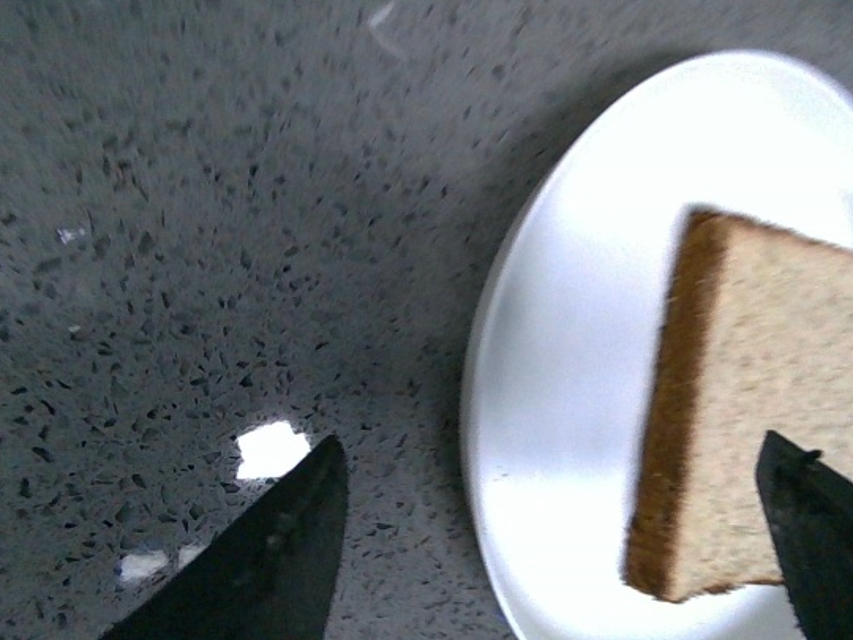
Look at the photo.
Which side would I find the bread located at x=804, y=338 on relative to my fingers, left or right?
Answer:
Right
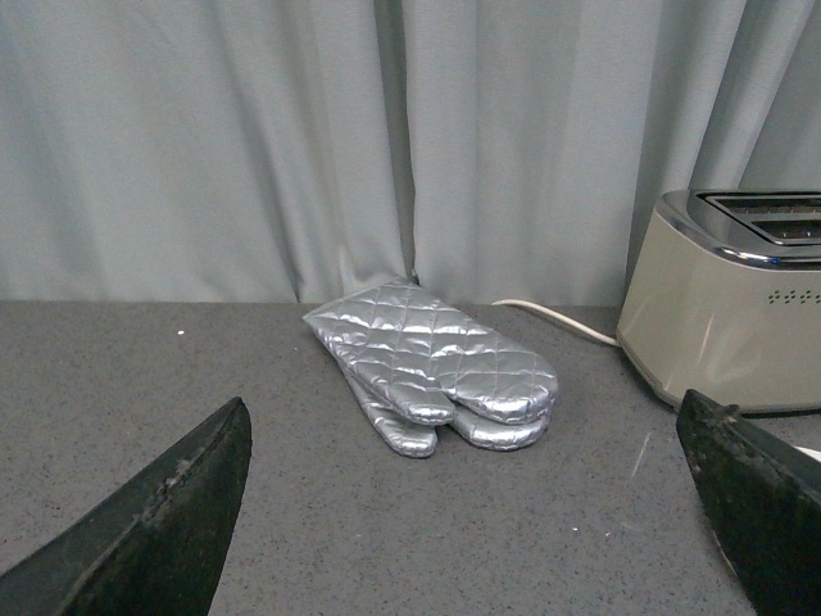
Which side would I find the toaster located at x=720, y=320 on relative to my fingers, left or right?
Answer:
Right
